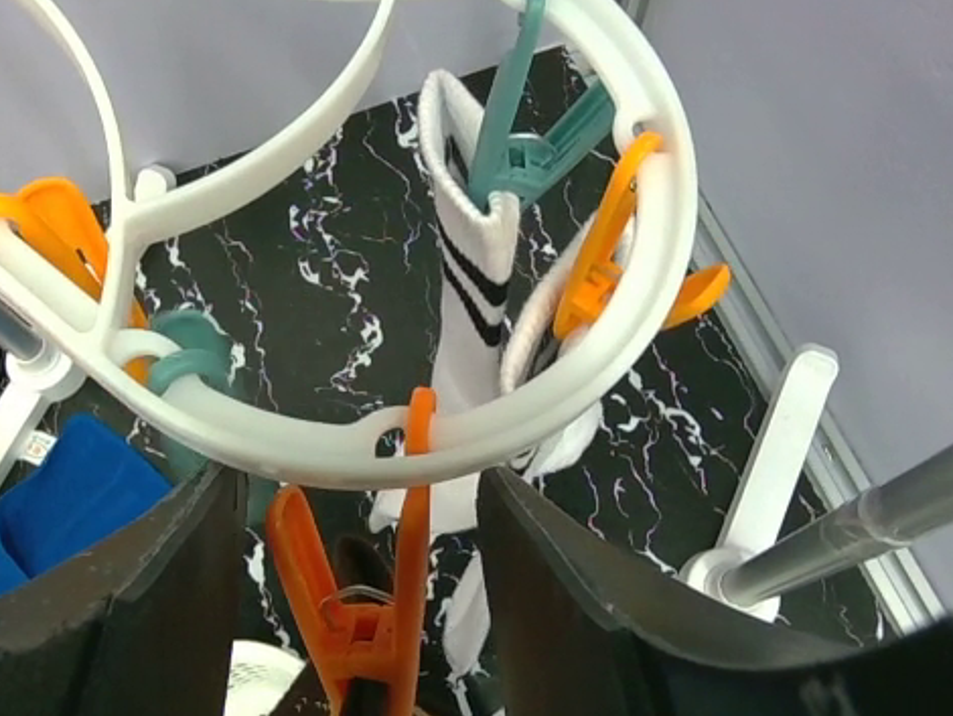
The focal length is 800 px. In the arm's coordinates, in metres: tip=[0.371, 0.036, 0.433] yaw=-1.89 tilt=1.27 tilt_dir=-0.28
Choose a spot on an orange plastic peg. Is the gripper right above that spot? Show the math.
Orange plastic peg: at (351, 625)
Going straight down, the gripper lands at: (353, 483)
Gap right in the picture ≈ -0.003 m
Gap up in the picture ≈ -0.024 m
Picture right, in the arm's axes = (cos(yaw), sin(yaw)) = (cos(-1.89), sin(-1.89)) = (-0.314, -0.949)
Picture up, in the arm's axes = (-sin(yaw), cos(yaw)) = (0.949, -0.314)
Move = gap right × picture right + gap up × picture up = -0.003 × (-0.314, -0.949) + (-0.024) × (0.949, -0.314) = (-0.022, 0.010) m
Target = tip + move = (0.371, 0.036) + (-0.022, 0.010) = (0.349, 0.046) m
Length of the move = √((-0.022)² + 0.010²) = 0.024 m
Lined up (within 0.02 m)? 0.024 ≥ 0.02, so no
